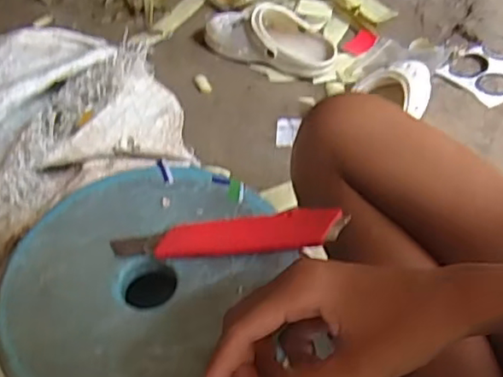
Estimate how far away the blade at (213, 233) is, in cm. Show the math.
Edge pixels: (111, 243), (343, 225)
Real span ≈ 17.3 cm
Apparent span = √((343 − 111)² + (243 − 225)²) = 233 px
Focal length ≈ 610 px
Distance = focal length × real span ÷ apparent span = 610 × 17.3 ÷ 233 = 45.3 cm
